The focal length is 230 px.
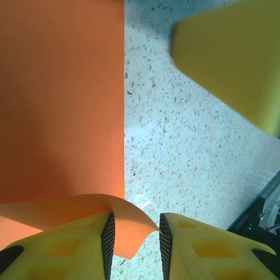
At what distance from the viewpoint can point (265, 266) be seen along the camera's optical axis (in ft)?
0.185

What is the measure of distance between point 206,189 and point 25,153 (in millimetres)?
199

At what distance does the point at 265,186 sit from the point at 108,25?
0.466 meters

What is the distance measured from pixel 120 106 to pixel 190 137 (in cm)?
8.7

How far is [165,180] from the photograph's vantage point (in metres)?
0.183

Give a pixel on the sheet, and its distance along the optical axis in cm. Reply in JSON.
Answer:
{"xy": [35, 99], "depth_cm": 9.3}

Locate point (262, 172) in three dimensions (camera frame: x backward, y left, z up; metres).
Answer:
(-0.407, -0.217, -0.059)

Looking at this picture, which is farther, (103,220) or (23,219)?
(23,219)

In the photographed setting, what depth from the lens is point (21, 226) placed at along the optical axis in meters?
0.104

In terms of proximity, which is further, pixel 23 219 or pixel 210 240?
pixel 23 219

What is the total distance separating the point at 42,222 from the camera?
10.4 centimetres

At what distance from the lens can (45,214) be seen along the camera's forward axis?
105mm

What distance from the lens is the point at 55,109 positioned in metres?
0.101

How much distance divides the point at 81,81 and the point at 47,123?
0.025 metres

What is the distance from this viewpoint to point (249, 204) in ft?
1.325

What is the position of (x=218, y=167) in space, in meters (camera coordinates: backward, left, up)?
(-0.255, -0.087, -0.030)

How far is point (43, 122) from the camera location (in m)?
0.098
